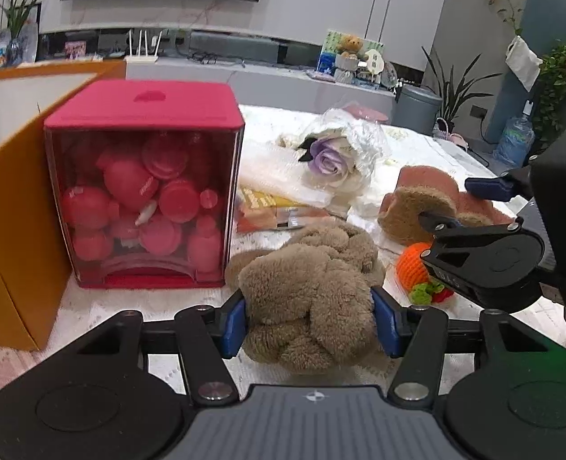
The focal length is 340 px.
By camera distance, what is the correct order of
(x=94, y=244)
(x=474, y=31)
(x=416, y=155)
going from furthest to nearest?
(x=474, y=31) > (x=416, y=155) > (x=94, y=244)

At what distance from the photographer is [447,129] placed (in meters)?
1.81

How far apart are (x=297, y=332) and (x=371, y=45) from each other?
206.9 cm

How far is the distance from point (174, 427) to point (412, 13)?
2.28 meters

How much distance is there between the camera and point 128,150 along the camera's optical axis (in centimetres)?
17.2

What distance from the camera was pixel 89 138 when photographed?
15.8 cm

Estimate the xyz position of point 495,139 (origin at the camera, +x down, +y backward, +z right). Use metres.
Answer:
(-0.730, -2.281, 1.735)

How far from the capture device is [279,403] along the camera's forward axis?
6.2 cm

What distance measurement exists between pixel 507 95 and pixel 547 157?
9.034 ft

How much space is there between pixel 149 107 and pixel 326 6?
6.253 ft

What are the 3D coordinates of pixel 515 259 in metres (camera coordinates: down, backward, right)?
(0.017, -0.144, 0.120)

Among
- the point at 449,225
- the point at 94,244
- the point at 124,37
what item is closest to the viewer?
the point at 94,244

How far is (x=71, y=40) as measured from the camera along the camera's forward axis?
1.49 meters

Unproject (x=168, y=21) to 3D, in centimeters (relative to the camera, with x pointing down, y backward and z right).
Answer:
(-115.2, -155.0, -67.4)

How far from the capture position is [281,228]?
0.30 meters

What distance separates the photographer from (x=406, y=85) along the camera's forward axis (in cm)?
167.2

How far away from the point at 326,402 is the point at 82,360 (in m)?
0.06

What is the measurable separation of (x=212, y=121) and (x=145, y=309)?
0.420 ft

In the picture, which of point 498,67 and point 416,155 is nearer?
point 416,155

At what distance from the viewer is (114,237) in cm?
19.7

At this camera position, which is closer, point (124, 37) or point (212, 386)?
point (212, 386)

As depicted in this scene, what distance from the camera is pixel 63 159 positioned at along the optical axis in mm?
158

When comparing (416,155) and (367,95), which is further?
(367,95)
